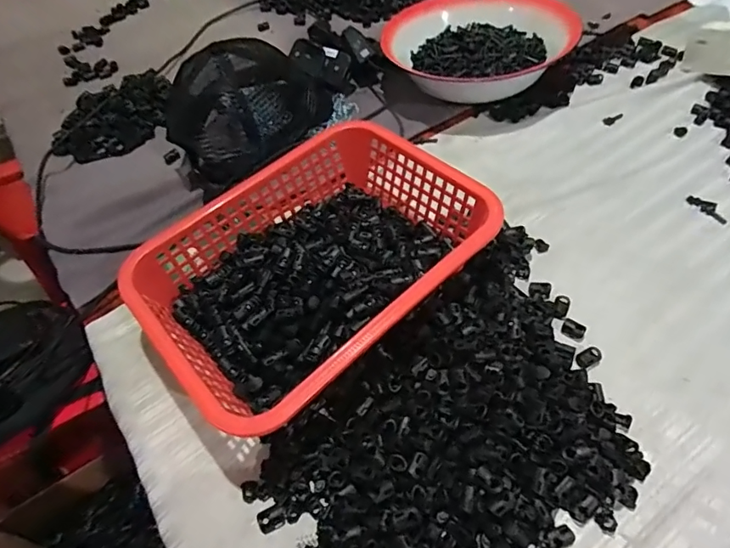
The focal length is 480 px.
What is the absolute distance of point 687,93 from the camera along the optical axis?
638 millimetres

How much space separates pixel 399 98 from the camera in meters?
0.67

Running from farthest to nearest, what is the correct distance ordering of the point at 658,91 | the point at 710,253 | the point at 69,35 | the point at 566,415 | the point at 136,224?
the point at 69,35
the point at 658,91
the point at 136,224
the point at 710,253
the point at 566,415

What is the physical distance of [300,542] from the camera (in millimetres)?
355

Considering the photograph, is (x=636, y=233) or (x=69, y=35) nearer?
(x=636, y=233)

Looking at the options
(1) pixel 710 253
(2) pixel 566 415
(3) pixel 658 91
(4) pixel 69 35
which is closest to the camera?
(2) pixel 566 415

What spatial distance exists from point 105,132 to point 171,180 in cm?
16.8

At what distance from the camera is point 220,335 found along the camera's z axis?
0.43 meters

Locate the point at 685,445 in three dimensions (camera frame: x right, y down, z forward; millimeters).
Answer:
(249, 133, 383)

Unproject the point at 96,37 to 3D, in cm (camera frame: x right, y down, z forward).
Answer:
(-46.6, -40.9, 82.5)

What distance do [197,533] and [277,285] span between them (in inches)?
8.26

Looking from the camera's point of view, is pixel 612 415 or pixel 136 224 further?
pixel 136 224

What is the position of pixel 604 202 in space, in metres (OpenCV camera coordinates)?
(0.264, -0.079, 0.539)

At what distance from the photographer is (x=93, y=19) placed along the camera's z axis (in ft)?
2.95

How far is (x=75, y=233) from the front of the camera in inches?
21.35

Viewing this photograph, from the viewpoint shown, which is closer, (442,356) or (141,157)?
(442,356)

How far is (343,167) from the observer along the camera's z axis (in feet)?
1.77

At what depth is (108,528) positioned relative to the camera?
0.72 meters

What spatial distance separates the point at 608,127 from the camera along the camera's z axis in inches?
24.16

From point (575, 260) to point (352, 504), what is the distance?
1.052 feet

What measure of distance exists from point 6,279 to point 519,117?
44.89 inches

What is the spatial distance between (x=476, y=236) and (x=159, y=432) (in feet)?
1.03

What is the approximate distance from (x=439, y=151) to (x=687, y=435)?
1.262 ft
